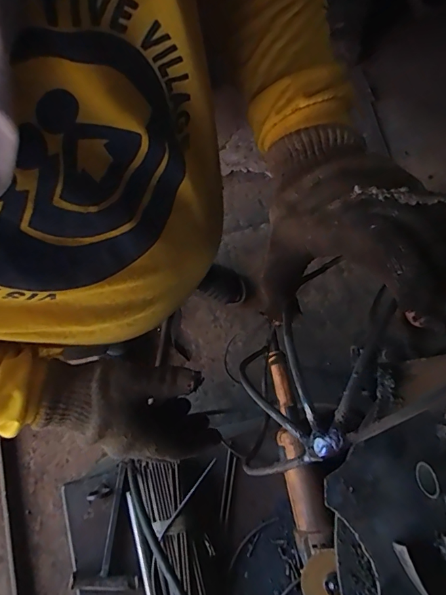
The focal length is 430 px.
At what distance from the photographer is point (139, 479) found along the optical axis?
667 mm

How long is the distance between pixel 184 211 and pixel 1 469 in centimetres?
112.0

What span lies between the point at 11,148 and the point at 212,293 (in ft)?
3.81

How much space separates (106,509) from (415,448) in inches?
18.82

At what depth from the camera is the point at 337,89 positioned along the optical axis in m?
0.30

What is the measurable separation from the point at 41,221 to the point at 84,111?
2.41 inches

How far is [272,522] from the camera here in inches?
27.66

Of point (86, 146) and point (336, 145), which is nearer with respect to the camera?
point (86, 146)

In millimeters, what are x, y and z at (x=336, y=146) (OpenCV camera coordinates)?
(78, -104, 292)

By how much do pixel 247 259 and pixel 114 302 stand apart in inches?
41.80

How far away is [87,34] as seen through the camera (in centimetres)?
17.9

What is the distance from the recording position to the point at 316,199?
272 mm

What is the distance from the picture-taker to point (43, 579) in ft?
3.59

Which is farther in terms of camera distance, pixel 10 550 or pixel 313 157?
pixel 10 550

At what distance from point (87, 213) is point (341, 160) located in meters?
0.17

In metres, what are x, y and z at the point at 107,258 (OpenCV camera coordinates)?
(-0.073, -0.025, 0.271)

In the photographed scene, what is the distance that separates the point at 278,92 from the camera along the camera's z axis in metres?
0.29

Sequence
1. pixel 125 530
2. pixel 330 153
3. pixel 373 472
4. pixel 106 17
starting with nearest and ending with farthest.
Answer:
pixel 106 17 < pixel 330 153 < pixel 373 472 < pixel 125 530

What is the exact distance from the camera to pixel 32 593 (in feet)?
3.54

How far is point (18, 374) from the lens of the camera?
0.34m

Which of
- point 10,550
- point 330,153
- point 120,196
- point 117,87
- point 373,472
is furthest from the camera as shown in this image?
point 10,550

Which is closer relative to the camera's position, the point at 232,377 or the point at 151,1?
the point at 151,1

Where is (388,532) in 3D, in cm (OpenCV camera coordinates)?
(16.2, 23.0, 41.9)
